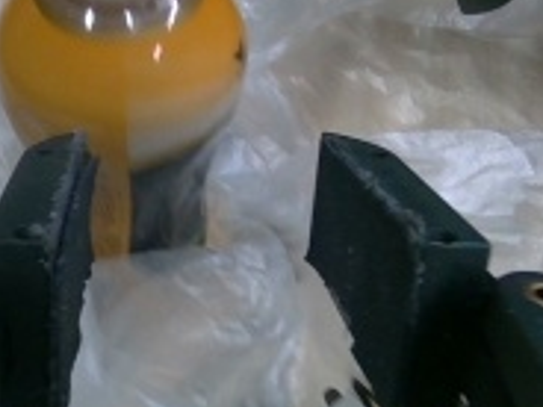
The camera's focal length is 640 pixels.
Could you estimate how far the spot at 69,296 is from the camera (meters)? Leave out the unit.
0.078
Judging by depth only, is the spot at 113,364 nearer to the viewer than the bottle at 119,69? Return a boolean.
false
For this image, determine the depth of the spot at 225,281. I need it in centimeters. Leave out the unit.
18.5
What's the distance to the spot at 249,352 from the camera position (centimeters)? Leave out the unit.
17.8
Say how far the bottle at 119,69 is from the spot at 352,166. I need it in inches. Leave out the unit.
2.1
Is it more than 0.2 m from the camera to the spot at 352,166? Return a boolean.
false
